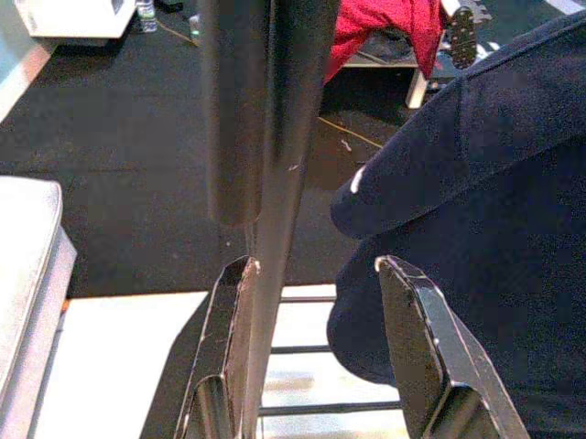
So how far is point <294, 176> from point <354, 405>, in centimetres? Roughly 71.4cm.
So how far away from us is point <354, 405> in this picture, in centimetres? It's 71.4cm away.
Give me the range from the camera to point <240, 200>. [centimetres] 9.7cm.
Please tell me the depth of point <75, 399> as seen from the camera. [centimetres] 75.1cm, roughly.
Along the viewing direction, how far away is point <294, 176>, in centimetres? 11.4cm or so.
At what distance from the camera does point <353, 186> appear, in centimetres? That's 36.3cm.
